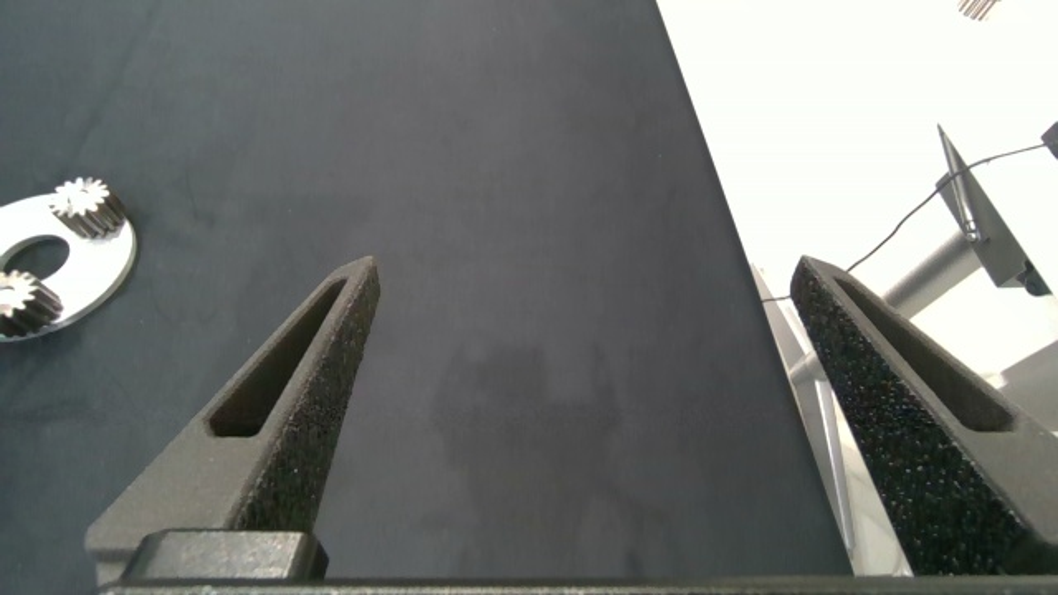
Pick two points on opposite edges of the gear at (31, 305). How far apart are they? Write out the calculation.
Physical size: about 4.2 cm
Endpoints: (31, 275), (31, 333)
Size in pixels = 333 - 275 = 58 px
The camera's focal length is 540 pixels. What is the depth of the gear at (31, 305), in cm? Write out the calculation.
Depth = focal length * physical size / size in pixels = 540 * 4.2 / 58 = 39.1 cm
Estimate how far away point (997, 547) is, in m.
0.068
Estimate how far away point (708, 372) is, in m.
0.421
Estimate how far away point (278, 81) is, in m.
0.563
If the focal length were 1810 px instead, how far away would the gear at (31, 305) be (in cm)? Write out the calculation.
Depth = focal length * physical size / size in pixels = 1810 * 4.2 / 58 = 131.1 cm
